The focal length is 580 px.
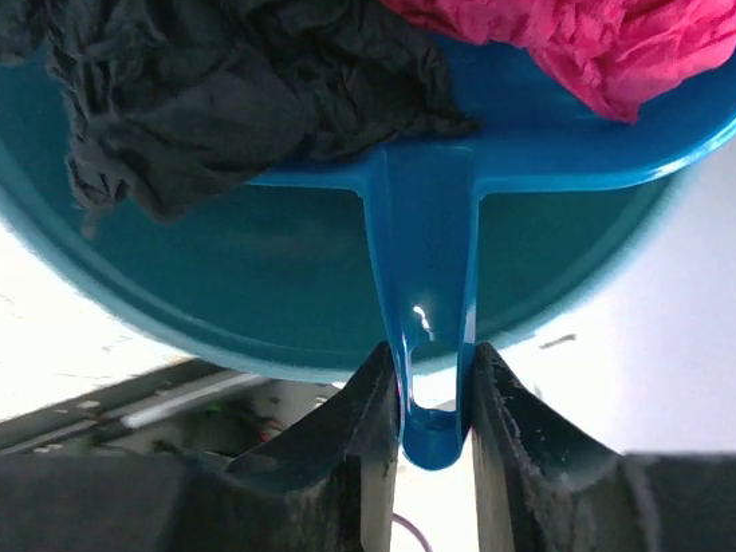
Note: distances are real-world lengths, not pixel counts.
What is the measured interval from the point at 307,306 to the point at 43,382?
366 millimetres

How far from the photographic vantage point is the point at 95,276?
0.183 meters

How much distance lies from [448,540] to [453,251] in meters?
0.511

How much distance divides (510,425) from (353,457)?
0.025 meters

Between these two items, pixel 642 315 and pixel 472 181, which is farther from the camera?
pixel 642 315

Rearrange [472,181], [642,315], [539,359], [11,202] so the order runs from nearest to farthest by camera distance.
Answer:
[472,181]
[11,202]
[642,315]
[539,359]

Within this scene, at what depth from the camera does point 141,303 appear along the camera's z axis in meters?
0.188

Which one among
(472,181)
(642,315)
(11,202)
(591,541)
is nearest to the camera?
(591,541)

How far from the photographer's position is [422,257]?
0.369 ft

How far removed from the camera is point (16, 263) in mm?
451

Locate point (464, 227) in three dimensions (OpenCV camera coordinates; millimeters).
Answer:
(18, -9, 108)

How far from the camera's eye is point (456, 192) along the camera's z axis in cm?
10.5

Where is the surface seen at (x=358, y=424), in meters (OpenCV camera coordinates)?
(-0.001, 0.023, 0.090)

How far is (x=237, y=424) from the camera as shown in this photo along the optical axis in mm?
494

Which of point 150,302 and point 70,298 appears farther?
point 70,298

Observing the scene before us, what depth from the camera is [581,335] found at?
509mm

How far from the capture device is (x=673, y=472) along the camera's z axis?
0.031 m

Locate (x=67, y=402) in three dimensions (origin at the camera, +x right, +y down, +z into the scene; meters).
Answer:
(-0.238, 0.101, 0.493)

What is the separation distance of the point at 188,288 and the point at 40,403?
1.198ft

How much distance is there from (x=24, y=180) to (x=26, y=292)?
0.325 meters

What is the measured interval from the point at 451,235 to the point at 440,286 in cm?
1.1

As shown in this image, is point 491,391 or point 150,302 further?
point 150,302

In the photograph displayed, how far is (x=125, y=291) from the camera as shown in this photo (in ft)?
0.612
